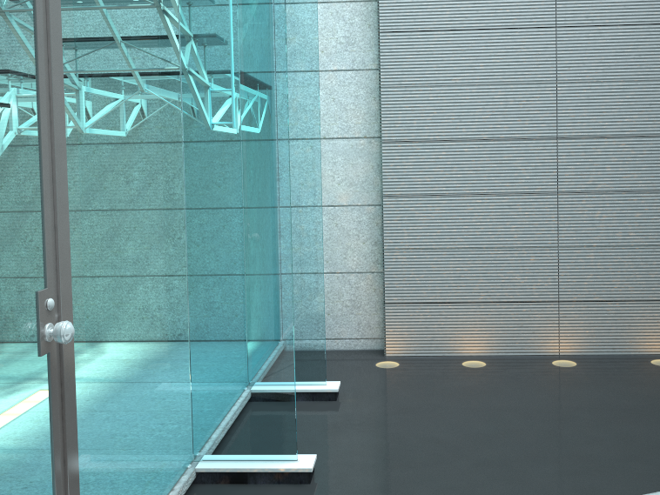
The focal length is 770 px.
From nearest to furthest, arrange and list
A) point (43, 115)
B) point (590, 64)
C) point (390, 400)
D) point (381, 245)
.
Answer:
point (43, 115), point (390, 400), point (590, 64), point (381, 245)

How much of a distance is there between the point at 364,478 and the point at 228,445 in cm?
50

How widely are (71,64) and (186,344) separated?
122 centimetres

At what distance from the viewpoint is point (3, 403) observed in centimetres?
159

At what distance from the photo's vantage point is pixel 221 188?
2752 millimetres

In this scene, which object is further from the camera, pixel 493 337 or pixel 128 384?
pixel 493 337

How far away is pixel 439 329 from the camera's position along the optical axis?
14.6 feet

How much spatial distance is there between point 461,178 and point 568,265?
79 cm

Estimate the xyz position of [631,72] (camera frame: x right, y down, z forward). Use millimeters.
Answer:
(1686, -976, 4181)

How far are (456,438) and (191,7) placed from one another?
196 centimetres

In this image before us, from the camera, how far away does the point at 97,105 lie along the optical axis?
6.60ft

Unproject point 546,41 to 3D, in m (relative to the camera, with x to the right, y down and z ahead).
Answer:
(1.21, -1.16, 4.21)

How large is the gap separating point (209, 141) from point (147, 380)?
0.86 metres

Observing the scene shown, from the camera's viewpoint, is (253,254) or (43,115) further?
(253,254)

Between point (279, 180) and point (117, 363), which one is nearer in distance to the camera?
point (117, 363)

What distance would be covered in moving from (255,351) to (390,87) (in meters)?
2.09

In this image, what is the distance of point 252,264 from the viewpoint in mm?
2771

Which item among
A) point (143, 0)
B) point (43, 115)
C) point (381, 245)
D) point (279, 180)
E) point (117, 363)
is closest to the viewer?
point (43, 115)

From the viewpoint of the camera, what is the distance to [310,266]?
3.71m

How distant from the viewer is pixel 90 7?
6.46 feet

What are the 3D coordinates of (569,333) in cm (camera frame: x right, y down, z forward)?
(137, 49, 438)

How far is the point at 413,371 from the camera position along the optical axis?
4.19 meters

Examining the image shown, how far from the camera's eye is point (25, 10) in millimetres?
1649
